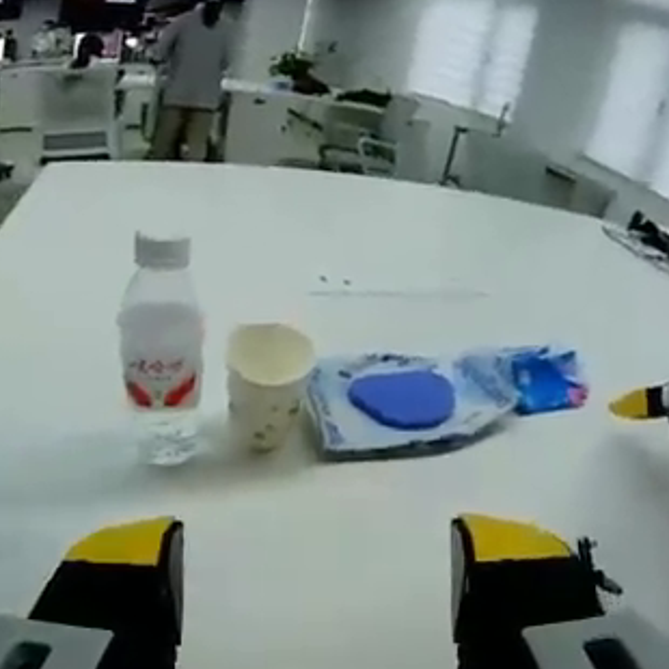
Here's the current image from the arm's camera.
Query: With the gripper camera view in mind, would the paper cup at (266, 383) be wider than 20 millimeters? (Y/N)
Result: Y
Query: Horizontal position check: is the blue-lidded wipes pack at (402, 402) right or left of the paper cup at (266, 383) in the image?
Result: right
